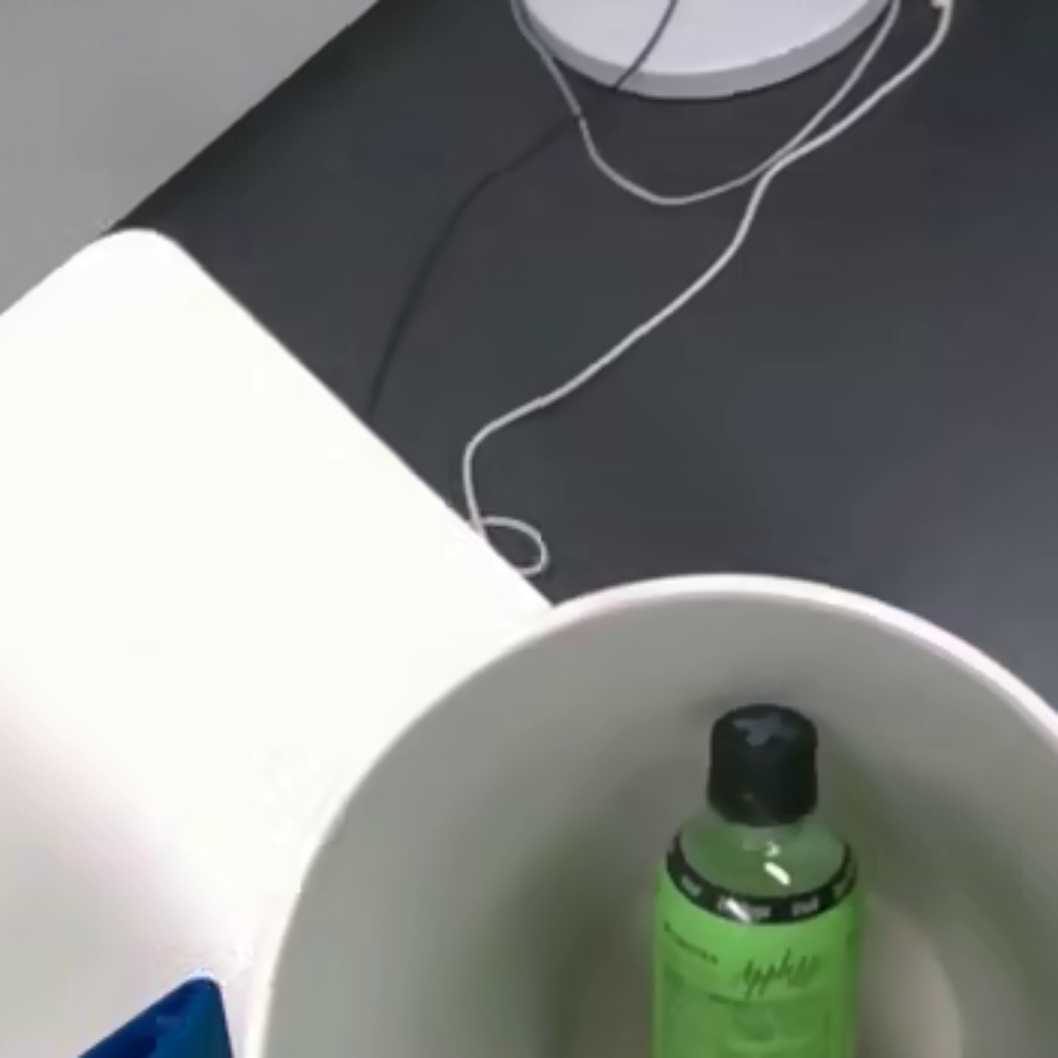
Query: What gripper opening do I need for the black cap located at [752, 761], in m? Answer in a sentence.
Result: In reality, the black cap located at [752, 761] is 0.029 metres wide.
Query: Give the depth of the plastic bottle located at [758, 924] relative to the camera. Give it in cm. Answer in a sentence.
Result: The plastic bottle located at [758, 924] lies at roughly 32.8 centimetres from the camera.
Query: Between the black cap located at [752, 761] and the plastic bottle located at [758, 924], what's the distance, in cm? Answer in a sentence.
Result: The black cap located at [752, 761] and the plastic bottle located at [758, 924] are 4.6 centimetres apart.
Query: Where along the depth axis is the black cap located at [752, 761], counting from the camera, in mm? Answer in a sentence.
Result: The distance from the camera to the black cap located at [752, 761] is 324 millimetres.
